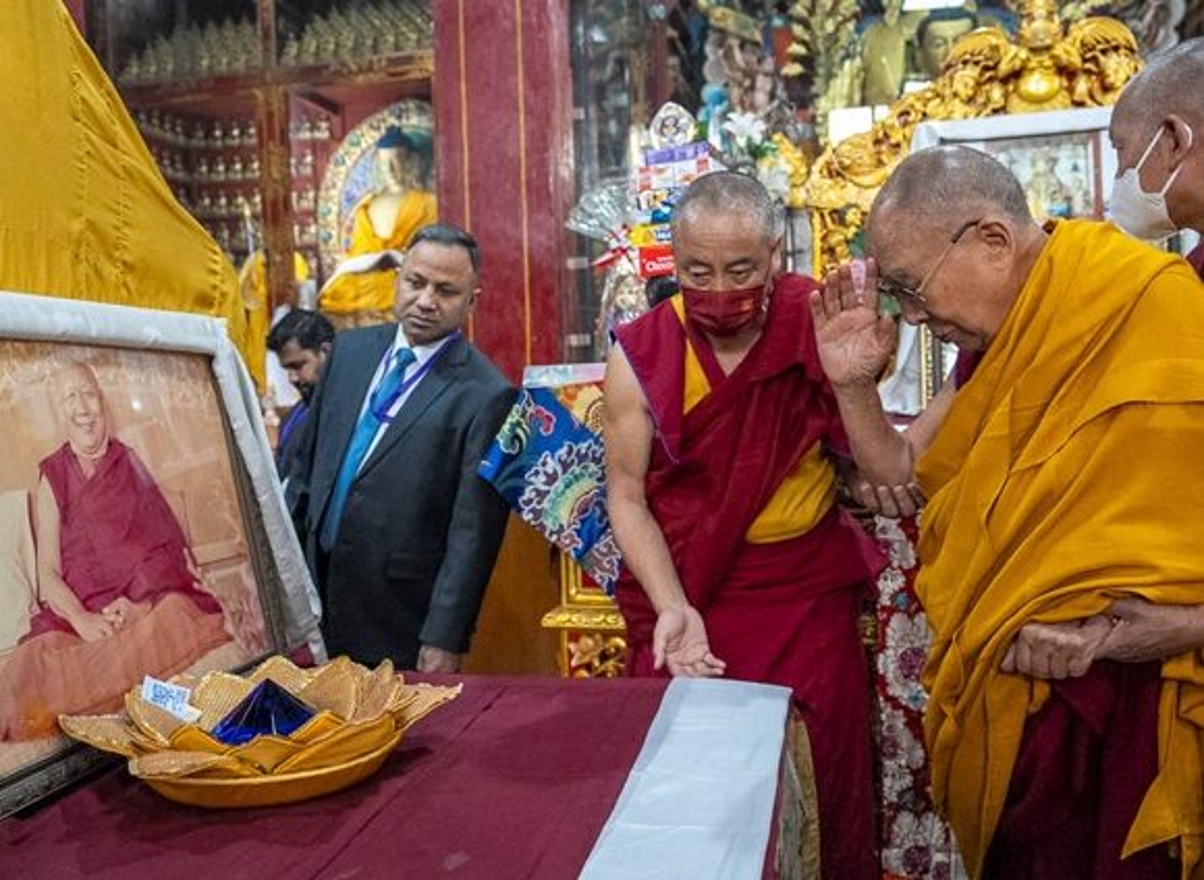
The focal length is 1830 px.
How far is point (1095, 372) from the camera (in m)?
1.851
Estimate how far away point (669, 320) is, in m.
2.159
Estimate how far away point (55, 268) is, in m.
1.671
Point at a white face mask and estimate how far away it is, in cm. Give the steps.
Location: (1144, 204)
Endpoints: (1138, 237), (1159, 127)
Size in the image = sqrt((1159 - 1138)^2 + (237 - 127)^2) = 112 px
True size ≈ 12.6 cm
Depth = focal length * true size / size in the image = 1830 * 12.6 / 112 = 205.9 cm
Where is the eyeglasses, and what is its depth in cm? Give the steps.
Location: (918, 289)
Endpoints: (893, 299), (980, 221)
Size in the image = sqrt((980 - 893)^2 + (299 - 221)^2) = 117 px
True size ≈ 12.5 cm
Depth = focal length * true size / size in the image = 1830 * 12.5 / 117 = 195.5 cm
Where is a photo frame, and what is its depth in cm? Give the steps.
Location: (1051, 191)
Endpoints: (887, 409), (1074, 111)
Size in the image = sqrt((1074 - 887)^2 + (409 - 111)^2) = 352 px
True size ≈ 63.0 cm
Depth = focal length * true size / size in the image = 1830 * 63.0 / 352 = 327.5 cm
